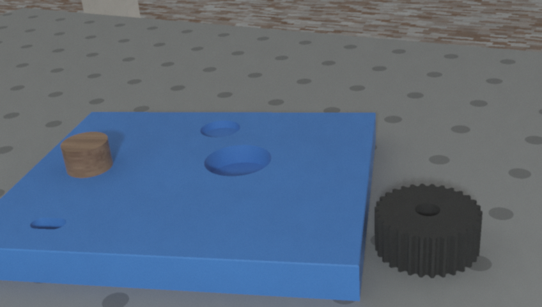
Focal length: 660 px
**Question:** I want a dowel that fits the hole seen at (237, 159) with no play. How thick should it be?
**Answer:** 3.7 centimetres

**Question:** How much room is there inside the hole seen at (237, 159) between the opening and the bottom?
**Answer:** 1.1 centimetres

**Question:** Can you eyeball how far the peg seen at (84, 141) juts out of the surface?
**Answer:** 1.6 centimetres

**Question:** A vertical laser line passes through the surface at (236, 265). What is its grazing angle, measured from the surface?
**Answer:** 0 deg

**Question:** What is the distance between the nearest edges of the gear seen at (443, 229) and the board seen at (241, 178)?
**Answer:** 0.4 centimetres

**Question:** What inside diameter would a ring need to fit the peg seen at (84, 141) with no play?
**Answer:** 2.6 centimetres

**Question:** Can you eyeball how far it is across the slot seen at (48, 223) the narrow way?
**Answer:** 1.0 centimetres

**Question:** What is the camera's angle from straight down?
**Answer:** 63 deg

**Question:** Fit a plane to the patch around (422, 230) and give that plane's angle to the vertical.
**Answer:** 90 deg

